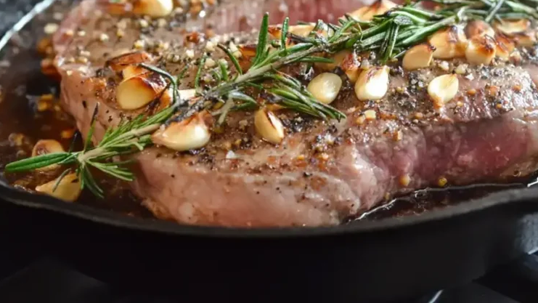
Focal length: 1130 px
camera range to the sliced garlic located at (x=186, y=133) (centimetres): 37.0
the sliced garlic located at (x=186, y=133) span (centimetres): 1.9
